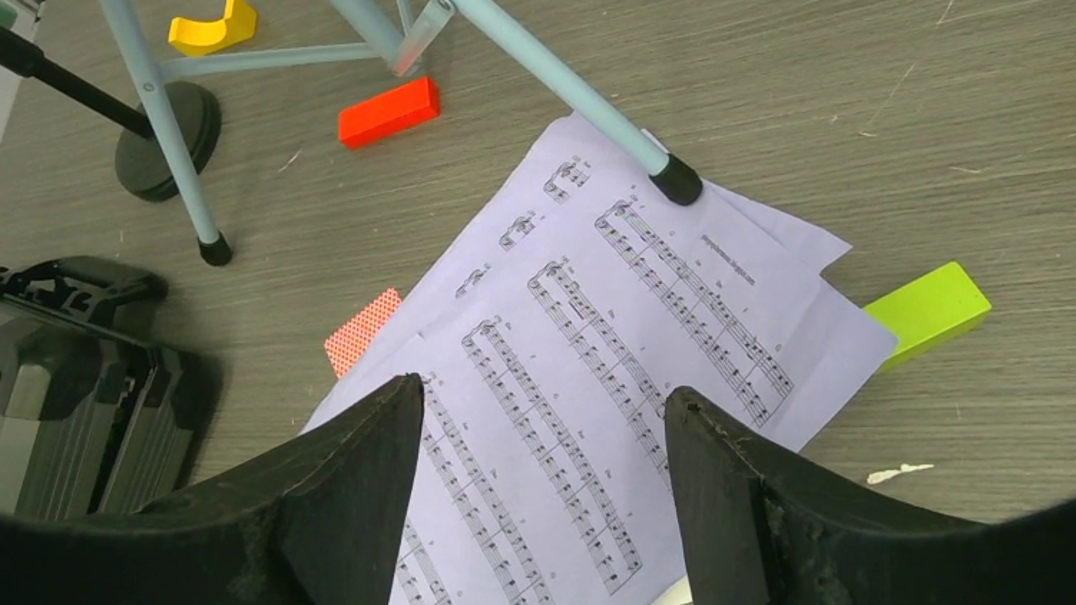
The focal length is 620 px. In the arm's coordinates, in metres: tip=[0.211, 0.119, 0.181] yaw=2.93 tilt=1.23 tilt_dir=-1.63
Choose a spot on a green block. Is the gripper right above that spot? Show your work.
Green block: at (939, 306)
Going straight down, the gripper lands at: (687, 465)
Error right in the image ~ 0.113 m
Error up in the image ~ 0.059 m
Image right, in the arm's axes = (cos(yaw), sin(yaw)) = (cos(2.93), sin(2.93)) = (-0.978, 0.210)
Image up, in the arm's axes = (-sin(yaw), cos(yaw)) = (-0.210, -0.978)
Move = error right * image right + error up * image up = 0.113 * (-0.978, 0.210) + 0.059 * (-0.210, -0.978) = (-0.123, -0.034) m
Goal = tip + move = (0.211, 0.119) + (-0.123, -0.034) = (0.088, 0.085) m
Distance to move = sqrt((-0.123)**2 + (-0.034)**2) = 0.128 m
Lined up (within 0.02 m)? 0.128 >= 0.02, so no
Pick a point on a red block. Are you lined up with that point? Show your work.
Red block: at (399, 108)
Going straight down, the gripper lands at: (687, 465)
Error right in the image ~ -0.177 m
Error up in the image ~ 0.245 m
Image right, in the arm's axes = (cos(yaw), sin(yaw)) = (cos(2.93), sin(2.93)) = (-0.978, 0.210)
Image up, in the arm's axes = (-sin(yaw), cos(yaw)) = (-0.210, -0.978)
Move = error right * image right + error up * image up = -0.177 * (-0.978, 0.210) + 0.245 * (-0.210, -0.978) = (0.122, -0.277) m
Goal = tip + move = (0.211, 0.119) + (0.122, -0.277) = (0.333, -0.158) m
Distance to move = sqrt(0.122**2 + (-0.277)**2) = 0.303 m
Lined up (within 0.02 m)? 0.303 >= 0.02, so no
